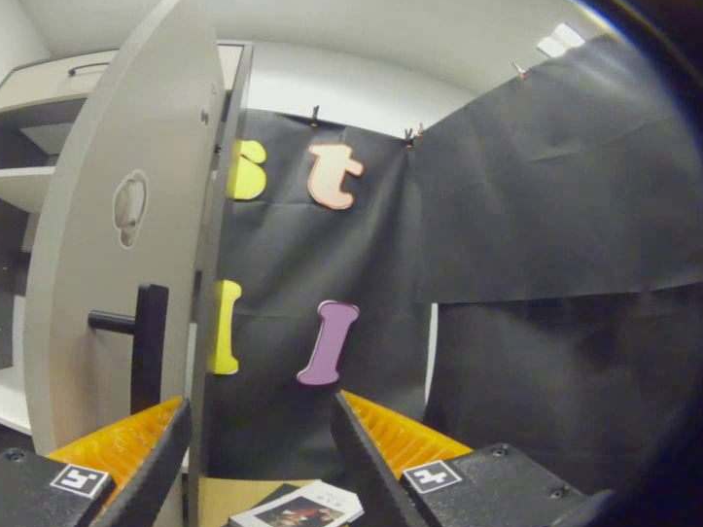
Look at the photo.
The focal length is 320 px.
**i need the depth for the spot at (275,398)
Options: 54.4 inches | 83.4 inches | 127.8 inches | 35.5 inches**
35.5 inches

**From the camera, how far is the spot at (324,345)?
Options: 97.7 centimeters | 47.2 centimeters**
97.7 centimeters

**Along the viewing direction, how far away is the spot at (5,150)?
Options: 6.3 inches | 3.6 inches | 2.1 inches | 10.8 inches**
10.8 inches

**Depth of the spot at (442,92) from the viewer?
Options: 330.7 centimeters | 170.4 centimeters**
170.4 centimeters

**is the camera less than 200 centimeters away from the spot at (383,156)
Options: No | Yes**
Yes

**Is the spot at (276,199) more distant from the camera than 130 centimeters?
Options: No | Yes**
No

